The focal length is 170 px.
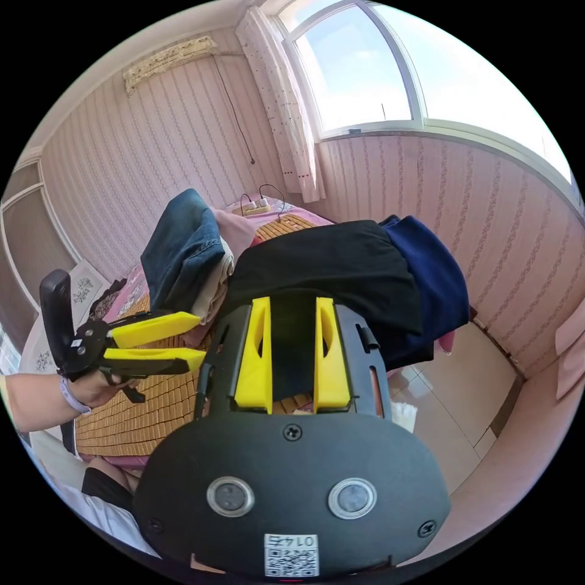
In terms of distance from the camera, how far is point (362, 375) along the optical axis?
0.214 ft

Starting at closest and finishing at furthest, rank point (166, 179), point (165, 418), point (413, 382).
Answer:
point (165, 418), point (413, 382), point (166, 179)

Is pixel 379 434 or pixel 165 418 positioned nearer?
pixel 379 434

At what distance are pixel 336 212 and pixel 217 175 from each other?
4.247 feet

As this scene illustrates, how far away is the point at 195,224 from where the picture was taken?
317 millimetres

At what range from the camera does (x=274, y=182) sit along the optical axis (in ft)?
5.711

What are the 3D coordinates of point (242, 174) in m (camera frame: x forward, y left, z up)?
(1.531, 0.560, 1.355)

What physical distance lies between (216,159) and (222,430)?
2.084m

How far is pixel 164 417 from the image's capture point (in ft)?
0.913

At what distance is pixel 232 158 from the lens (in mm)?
1366

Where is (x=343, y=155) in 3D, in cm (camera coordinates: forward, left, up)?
(99.3, -38.0, 108.9)

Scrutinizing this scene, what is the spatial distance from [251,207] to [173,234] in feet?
2.829

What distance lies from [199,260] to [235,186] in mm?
1826

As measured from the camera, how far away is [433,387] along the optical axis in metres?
0.550

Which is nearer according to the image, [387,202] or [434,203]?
[434,203]

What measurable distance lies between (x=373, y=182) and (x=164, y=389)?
150.7cm

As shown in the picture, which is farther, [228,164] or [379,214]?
[228,164]

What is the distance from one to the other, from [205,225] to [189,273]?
100mm

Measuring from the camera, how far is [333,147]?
3.306 feet

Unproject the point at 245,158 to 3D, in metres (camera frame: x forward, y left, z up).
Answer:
(1.423, 0.517, 1.505)

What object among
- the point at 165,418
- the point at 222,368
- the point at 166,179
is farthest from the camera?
the point at 166,179

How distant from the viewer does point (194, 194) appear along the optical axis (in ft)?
1.120

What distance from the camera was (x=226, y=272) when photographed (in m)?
0.321
